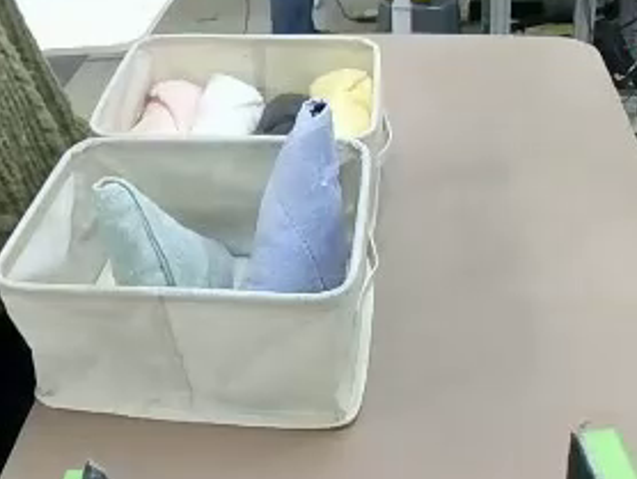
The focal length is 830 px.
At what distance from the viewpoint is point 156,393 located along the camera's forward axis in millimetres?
646

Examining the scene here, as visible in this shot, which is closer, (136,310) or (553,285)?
(136,310)

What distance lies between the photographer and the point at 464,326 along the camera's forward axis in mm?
741

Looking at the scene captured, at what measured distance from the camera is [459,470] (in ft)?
2.02

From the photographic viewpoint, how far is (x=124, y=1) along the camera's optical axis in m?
1.45

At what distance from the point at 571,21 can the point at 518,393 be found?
2796mm

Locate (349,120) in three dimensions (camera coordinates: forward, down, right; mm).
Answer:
(865, -124, 33)

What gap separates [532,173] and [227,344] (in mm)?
473

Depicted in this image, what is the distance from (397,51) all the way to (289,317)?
70.2 centimetres

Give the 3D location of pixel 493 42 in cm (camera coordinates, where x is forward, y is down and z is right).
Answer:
(120.3, -29.3, 26.4)

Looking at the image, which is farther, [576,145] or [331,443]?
[576,145]

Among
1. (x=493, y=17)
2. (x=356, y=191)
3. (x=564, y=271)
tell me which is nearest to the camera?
(x=356, y=191)

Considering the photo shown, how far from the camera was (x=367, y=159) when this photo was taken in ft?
2.31

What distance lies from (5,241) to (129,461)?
0.724 ft

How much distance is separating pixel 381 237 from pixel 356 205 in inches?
5.16

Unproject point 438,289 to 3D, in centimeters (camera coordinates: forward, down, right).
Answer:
(77.8, 4.7, 11.4)

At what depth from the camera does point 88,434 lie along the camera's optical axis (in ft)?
2.15

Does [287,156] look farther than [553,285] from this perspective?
No

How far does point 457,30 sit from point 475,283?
94.96 inches

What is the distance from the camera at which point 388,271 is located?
2.638 feet

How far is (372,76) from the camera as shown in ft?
2.77

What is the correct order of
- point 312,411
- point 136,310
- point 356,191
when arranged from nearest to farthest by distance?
point 136,310 < point 312,411 < point 356,191

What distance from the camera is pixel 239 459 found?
24.89 inches
